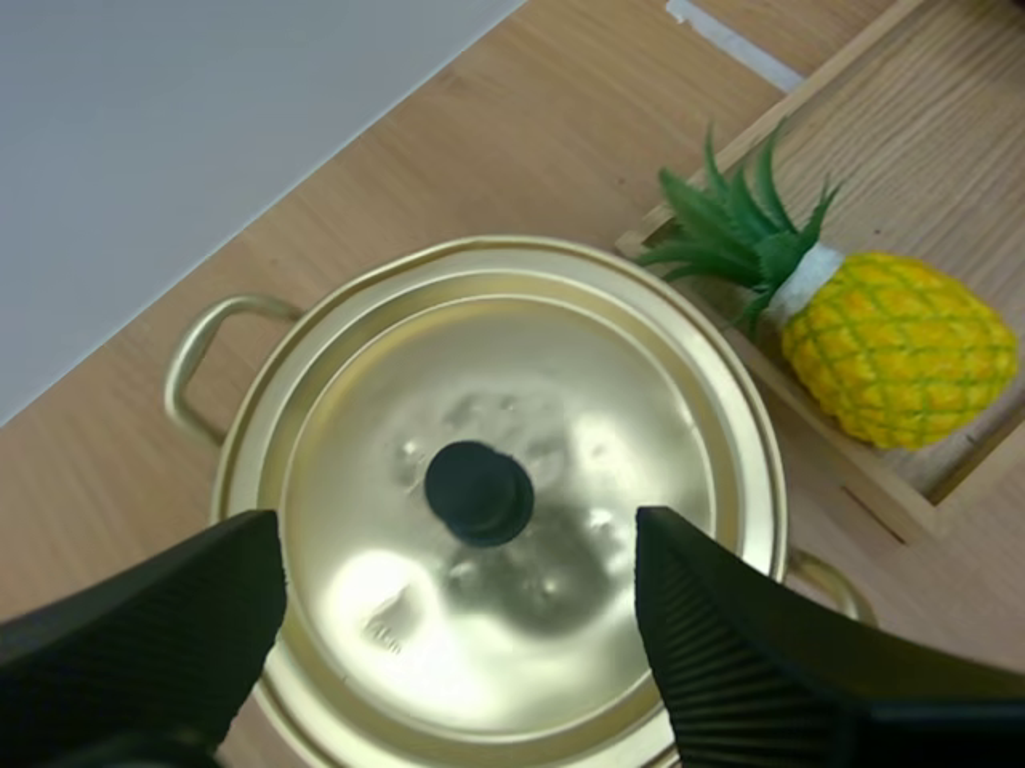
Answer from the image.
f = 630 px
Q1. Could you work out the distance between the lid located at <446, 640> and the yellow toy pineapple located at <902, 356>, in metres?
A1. approx. 0.162 m

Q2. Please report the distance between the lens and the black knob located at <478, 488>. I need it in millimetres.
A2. approx. 159 mm

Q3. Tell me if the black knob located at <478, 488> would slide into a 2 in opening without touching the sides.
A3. yes

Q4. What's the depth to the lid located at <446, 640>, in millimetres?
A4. approx. 176 mm

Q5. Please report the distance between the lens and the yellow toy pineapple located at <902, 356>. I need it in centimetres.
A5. approx. 19.1 cm

